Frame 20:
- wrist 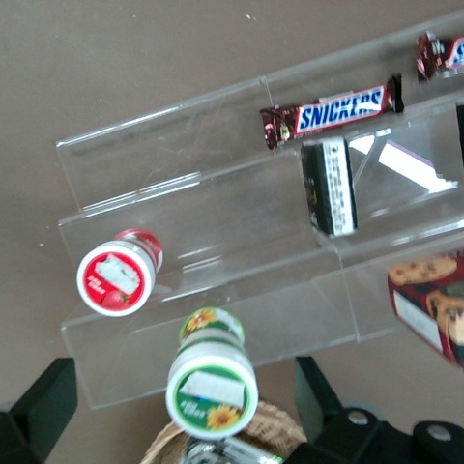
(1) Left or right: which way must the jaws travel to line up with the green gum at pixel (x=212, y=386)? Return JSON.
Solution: {"value": "right"}
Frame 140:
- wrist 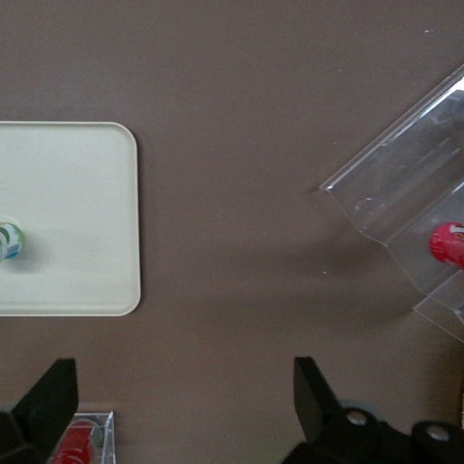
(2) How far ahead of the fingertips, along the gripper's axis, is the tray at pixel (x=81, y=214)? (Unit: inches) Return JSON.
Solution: {"value_in": 14.4}
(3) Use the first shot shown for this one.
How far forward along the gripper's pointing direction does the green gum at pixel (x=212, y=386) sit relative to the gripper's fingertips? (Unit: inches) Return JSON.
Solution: {"value_in": 2.2}
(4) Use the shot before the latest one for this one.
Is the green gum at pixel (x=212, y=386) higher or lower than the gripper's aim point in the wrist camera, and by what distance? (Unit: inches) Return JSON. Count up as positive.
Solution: {"up_in": -1.7}
